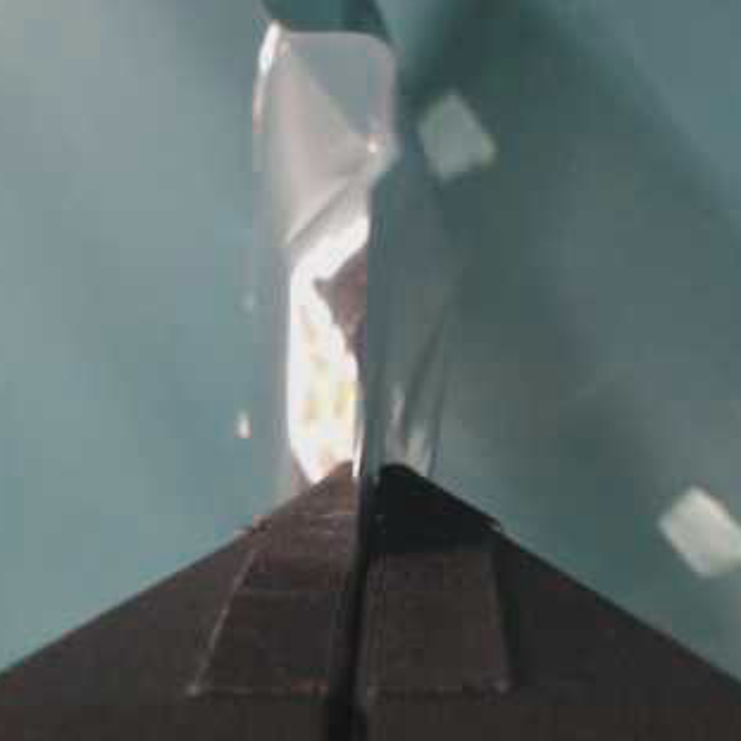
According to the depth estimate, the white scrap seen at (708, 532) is 29.1 centimetres from the camera.
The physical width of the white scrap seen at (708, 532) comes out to 1.3 centimetres.
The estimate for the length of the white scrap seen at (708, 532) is 1.8 centimetres.
